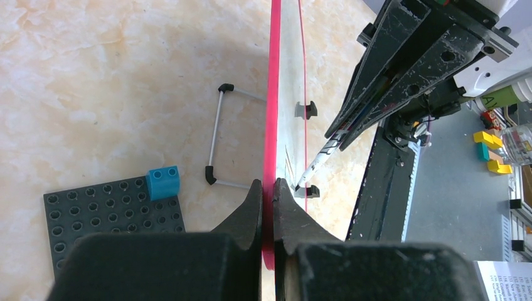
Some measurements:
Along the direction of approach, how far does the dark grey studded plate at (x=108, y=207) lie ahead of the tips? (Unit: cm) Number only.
5.9
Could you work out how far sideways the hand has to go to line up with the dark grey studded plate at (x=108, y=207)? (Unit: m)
left: 0.175
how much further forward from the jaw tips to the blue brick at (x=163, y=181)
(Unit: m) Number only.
0.085
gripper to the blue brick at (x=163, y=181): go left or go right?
left
